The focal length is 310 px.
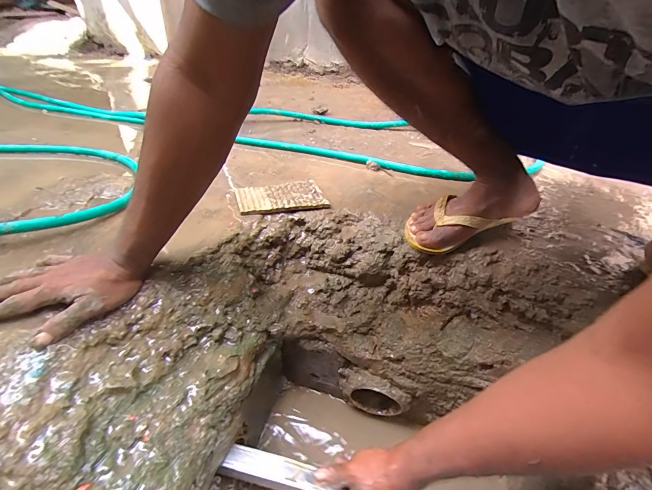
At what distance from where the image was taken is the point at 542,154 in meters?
0.45

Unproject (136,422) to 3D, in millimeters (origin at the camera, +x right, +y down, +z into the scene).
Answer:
(-209, 196, 341)

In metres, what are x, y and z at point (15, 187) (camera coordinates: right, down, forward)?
(-0.561, -0.104, 0.558)

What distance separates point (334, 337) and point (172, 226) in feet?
0.95

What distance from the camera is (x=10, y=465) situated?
27.0 cm

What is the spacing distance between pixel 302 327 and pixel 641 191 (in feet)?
2.41

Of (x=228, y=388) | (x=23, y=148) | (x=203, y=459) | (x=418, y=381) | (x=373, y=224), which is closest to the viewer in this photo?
(x=203, y=459)

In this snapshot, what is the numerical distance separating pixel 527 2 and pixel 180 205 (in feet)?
1.20

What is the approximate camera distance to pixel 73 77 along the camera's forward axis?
1697 millimetres

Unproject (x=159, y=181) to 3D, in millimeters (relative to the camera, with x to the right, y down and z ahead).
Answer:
(-179, -68, 331)

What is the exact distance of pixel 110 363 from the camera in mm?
359

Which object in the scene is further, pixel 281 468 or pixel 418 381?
pixel 418 381

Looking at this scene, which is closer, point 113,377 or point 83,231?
point 113,377

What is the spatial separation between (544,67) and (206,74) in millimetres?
284

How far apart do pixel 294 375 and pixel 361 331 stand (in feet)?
0.66

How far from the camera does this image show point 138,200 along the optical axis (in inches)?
13.52

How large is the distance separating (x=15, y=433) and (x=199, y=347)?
0.18 metres

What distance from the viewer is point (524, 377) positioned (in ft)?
0.88

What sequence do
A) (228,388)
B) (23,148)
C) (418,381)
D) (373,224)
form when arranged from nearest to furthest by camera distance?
(228,388) → (418,381) → (373,224) → (23,148)

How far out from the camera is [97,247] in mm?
456

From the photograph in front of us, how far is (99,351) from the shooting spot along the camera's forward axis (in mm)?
360

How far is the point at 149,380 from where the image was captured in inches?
14.45
